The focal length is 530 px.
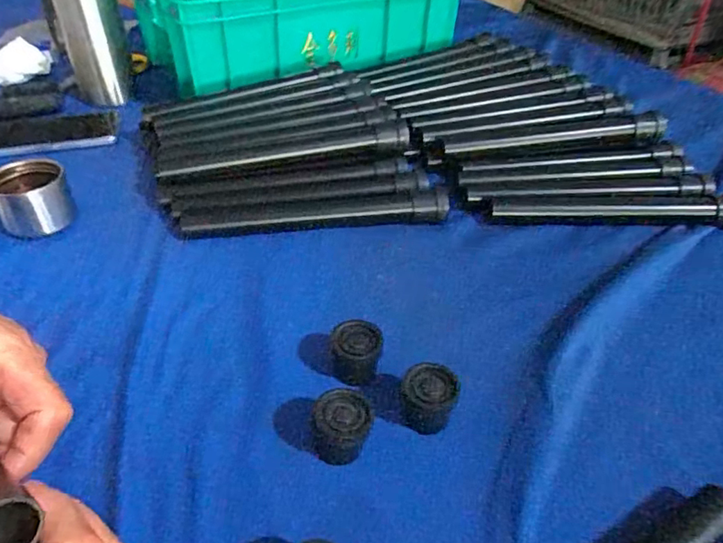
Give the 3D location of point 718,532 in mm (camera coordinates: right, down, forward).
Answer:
(188, 138, 281)

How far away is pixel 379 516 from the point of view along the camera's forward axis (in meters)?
0.30

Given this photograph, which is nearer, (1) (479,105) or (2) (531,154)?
(2) (531,154)

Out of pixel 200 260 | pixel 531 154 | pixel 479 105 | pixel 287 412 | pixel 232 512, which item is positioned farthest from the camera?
pixel 479 105

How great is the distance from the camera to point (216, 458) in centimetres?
32.6

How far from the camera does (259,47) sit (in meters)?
0.66

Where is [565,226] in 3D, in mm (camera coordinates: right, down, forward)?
(197, -44, 513)

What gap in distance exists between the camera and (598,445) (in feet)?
1.10

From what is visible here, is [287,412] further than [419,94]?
No

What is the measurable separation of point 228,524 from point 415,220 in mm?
315

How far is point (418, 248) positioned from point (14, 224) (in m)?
0.36

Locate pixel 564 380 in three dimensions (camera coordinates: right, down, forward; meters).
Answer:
(0.138, 0.075, 0.363)

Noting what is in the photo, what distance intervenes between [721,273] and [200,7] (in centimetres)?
58.9

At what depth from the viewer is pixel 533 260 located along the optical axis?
47.2 centimetres

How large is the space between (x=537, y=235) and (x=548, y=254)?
3.4 centimetres

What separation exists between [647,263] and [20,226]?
1.827 feet

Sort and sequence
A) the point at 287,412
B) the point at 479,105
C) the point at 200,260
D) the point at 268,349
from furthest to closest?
the point at 479,105 > the point at 200,260 > the point at 268,349 > the point at 287,412

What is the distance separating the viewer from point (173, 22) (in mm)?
616

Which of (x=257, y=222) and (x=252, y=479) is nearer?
(x=252, y=479)

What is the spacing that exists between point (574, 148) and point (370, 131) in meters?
0.22

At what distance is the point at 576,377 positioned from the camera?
36.8cm

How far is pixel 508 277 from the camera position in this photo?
45.0 centimetres

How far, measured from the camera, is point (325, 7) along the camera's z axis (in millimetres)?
661
